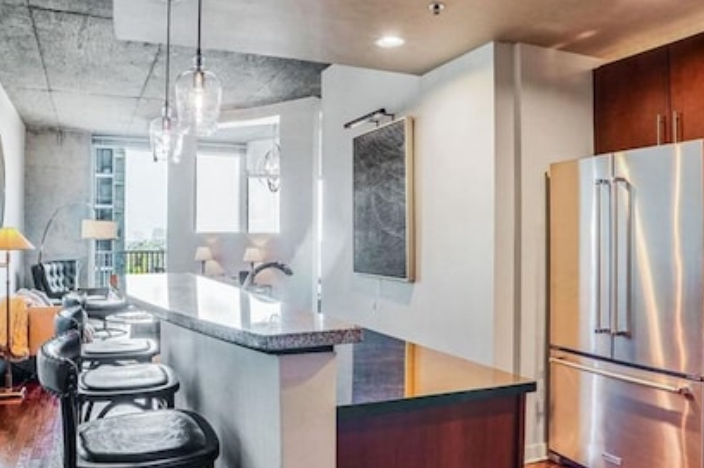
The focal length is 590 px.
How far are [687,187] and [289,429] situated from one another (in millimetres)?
2369

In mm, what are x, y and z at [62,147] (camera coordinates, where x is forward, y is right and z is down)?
(8859, -4552, -1359)

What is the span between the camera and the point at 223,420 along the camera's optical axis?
1916 mm

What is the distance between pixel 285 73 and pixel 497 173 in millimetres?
3283

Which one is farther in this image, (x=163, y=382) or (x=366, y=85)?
(x=366, y=85)

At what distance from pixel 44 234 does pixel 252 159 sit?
3.45 m

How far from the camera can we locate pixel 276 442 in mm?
1406

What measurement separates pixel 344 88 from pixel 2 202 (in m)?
4.07

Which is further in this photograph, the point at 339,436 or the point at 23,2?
the point at 23,2

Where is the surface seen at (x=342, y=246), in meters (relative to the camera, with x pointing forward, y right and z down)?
(5.17, -0.10, 0.10)

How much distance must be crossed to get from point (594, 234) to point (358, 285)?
2100mm

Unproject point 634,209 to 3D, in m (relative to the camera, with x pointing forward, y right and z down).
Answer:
(3.12, 1.41, -0.12)

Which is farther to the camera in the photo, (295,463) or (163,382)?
(163,382)

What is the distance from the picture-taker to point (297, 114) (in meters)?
7.37

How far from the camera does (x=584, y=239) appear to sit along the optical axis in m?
3.40

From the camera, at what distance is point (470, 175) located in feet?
12.0

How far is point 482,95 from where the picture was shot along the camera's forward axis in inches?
141

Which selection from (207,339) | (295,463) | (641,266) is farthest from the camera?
(641,266)

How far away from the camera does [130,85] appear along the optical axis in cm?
615

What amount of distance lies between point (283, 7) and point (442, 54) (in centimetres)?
119

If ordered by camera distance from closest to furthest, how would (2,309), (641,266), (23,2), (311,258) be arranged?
(641,266)
(23,2)
(2,309)
(311,258)

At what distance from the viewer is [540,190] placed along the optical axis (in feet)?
12.0

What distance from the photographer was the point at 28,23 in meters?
4.28
